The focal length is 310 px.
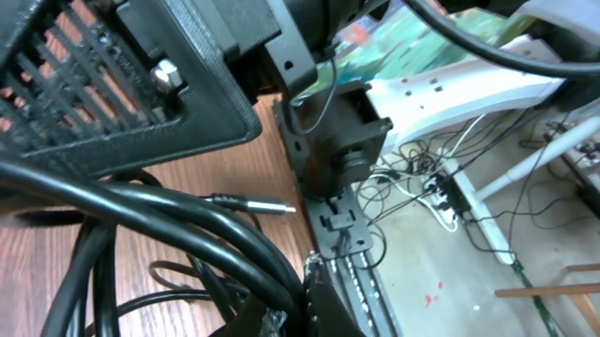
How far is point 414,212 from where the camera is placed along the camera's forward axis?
1455 mm

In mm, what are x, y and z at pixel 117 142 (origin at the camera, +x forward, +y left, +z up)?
(75, 45, 6)

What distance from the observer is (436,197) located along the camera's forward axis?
4.943 feet

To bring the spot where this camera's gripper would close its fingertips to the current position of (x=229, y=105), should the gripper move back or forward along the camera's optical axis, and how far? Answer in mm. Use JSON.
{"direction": "back", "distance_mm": 17}

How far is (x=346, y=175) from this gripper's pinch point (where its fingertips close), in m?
0.199

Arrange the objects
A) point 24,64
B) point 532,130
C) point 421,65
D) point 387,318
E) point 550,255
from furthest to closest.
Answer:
point 532,130, point 550,255, point 421,65, point 387,318, point 24,64

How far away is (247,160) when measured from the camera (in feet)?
1.381

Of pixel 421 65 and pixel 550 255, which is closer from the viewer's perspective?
pixel 421 65

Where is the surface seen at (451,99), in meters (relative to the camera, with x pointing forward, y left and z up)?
(0.287, -0.142, 0.066)

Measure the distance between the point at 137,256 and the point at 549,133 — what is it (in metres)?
2.566

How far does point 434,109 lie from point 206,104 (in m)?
0.258

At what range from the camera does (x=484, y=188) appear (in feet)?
4.982

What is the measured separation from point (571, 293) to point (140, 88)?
5.365ft

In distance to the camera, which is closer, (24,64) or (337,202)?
(24,64)

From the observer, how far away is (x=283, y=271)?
3.14 inches

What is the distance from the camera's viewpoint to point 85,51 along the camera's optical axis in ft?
0.238

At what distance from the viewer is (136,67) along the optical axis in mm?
76

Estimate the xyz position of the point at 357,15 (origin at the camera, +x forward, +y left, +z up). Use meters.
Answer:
(0.145, -0.027, 0.074)

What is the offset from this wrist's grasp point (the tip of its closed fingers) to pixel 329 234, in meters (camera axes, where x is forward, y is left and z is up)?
(0.267, -0.035, -0.044)

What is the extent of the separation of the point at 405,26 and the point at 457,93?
2.681 feet

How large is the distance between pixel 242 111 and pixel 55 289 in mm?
342

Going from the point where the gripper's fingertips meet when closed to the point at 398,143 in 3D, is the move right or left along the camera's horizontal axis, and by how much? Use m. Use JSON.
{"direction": "right", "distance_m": 0.096}

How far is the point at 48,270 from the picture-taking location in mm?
304

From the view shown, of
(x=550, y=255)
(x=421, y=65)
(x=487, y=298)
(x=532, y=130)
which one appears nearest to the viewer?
(x=421, y=65)

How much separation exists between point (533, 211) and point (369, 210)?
101.3 cm

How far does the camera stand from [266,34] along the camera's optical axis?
0.086 meters

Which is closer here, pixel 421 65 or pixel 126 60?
pixel 126 60
